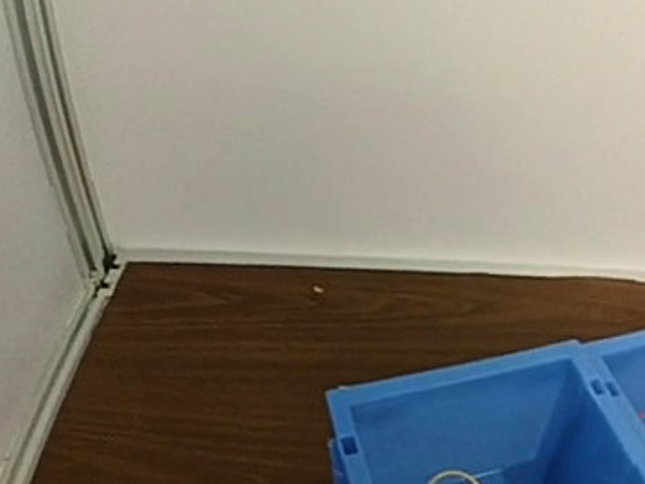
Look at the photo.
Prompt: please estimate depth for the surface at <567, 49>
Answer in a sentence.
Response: The estimated depth of the surface at <567, 49> from the camera is 18 inches.

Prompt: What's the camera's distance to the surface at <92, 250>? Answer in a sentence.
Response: From the lens, the surface at <92, 250> is about 24 inches away.

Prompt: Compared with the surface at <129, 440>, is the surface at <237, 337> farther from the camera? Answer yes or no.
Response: Yes.

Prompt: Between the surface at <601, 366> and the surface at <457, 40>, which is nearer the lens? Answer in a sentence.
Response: Between the surface at <457, 40> and the surface at <601, 366>, the one that comes first in depth is the surface at <601, 366>.

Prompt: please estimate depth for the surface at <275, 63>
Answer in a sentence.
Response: As far as I can tell, the surface at <275, 63> is 20 inches from the camera.

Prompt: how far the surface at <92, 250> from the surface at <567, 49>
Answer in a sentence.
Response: The estimated distance from the surface at <567, 49> to the surface at <92, 250> is 20 inches.

